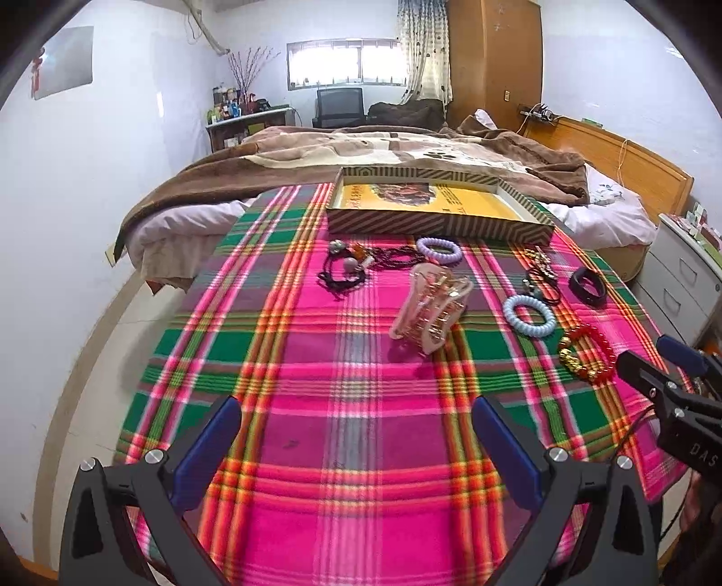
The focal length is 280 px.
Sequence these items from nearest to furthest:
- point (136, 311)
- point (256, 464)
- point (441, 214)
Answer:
point (256, 464), point (441, 214), point (136, 311)

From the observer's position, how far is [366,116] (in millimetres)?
2114

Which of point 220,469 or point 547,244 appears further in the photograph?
point 547,244

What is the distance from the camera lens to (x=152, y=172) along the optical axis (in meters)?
1.182

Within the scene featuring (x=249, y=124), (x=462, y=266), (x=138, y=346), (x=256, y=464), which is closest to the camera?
(x=256, y=464)

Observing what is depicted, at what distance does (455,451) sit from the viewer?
14.6cm

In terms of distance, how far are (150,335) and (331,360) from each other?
112.3cm

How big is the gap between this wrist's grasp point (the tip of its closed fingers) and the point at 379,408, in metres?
0.049

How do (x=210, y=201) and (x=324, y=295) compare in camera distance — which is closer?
(x=324, y=295)

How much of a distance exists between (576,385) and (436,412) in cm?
12.8

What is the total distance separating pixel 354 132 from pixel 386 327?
174.5 cm

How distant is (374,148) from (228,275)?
94.5 cm

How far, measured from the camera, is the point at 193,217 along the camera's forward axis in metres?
0.513

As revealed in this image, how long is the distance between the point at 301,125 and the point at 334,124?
32.9cm

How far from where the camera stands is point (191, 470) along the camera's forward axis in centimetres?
6.3

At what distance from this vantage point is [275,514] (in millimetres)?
120

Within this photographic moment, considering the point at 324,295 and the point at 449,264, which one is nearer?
the point at 324,295

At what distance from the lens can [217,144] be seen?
6.215 feet

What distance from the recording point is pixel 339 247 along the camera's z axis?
300 millimetres

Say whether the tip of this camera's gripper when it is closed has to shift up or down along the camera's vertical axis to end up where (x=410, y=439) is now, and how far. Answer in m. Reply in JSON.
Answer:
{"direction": "down", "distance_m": 0.040}

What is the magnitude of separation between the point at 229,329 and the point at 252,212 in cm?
28.0

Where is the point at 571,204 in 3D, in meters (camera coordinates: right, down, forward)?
(0.724, -0.376, 0.676)

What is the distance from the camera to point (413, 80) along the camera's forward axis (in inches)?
73.29

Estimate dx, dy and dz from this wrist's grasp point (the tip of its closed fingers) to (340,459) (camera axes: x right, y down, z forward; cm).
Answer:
(-1.0, 4.9, 1.6)

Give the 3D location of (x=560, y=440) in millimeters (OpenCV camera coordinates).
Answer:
(140, 86, 140)

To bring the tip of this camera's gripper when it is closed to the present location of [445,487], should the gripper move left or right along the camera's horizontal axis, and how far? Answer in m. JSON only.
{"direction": "right", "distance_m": 0.050}

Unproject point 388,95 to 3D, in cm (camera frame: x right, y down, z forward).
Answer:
(29.3, -212.5, 203.6)
